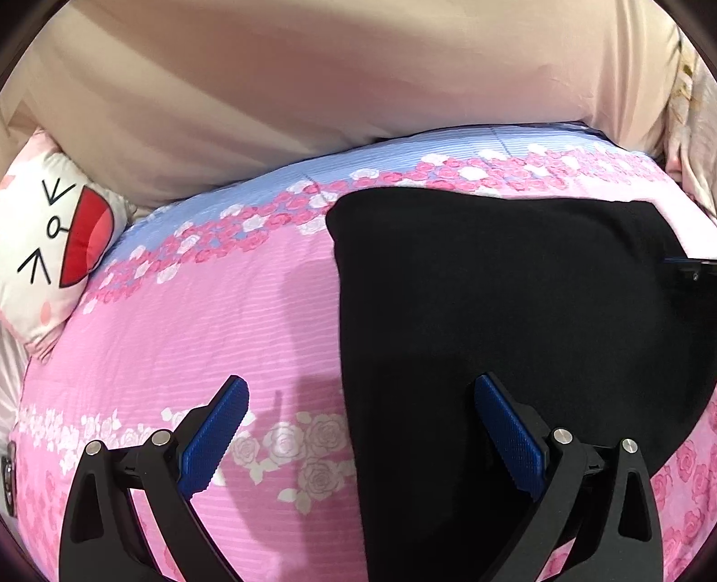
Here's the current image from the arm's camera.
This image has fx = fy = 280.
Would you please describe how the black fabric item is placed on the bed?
It is laid out mostly flat on the bed.
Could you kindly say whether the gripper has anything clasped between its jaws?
No, the jaws are apart and nothing appears to be clasped between them.
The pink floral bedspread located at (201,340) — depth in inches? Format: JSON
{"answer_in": 8.2}
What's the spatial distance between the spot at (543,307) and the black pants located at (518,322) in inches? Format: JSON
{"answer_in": 0.7}
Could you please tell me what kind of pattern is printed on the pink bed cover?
Roses and stripes
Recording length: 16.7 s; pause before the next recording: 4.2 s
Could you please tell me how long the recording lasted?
16.7 s
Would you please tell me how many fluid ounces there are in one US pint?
16 fluid ounces
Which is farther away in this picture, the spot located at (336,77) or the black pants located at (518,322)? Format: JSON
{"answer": "spot located at (336,77)"}
